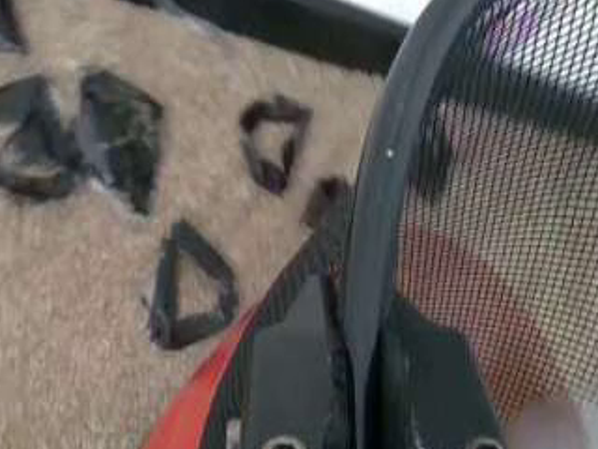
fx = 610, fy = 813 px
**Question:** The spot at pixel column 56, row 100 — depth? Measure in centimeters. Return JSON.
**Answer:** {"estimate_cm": 40.0}

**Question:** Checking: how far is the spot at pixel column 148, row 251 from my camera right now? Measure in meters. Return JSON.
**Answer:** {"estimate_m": 0.405}

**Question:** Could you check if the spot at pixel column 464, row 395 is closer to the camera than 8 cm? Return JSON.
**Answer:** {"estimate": false}

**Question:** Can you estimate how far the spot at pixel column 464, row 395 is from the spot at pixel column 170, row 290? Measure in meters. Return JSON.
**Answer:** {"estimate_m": 0.324}

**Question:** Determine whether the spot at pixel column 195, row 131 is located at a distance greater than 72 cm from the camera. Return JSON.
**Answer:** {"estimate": false}

